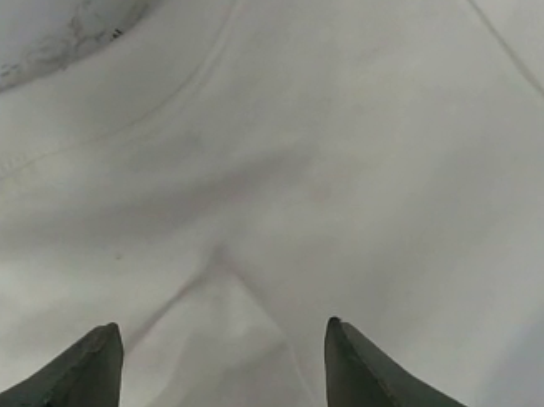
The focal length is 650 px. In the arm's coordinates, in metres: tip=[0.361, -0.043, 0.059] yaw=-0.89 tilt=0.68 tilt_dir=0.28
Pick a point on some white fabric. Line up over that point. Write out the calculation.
White fabric: at (315, 142)
Going straight down, the gripper lands at: (173, 282)
Error right in the image ≈ 0.043 m
Error up in the image ≈ 0.040 m
Image right, in the arm's axes = (cos(yaw), sin(yaw)) = (cos(-0.89), sin(-0.89)) = (0.629, -0.777)
Image up, in the arm's axes = (-sin(yaw), cos(yaw)) = (0.777, 0.629)
Move = error right · image right + error up · image up = 0.043 · (0.629, -0.777) + 0.040 · (0.777, 0.629) = (0.058, -0.008) m
Target = tip + move = (0.361, -0.043) + (0.058, -0.008) = (0.419, -0.051) m
Length of the move = √(0.058² + (-0.008)²) = 0.059 m
Lined up before the move (within 0.02 m)? 0.059 ≥ 0.02, so no
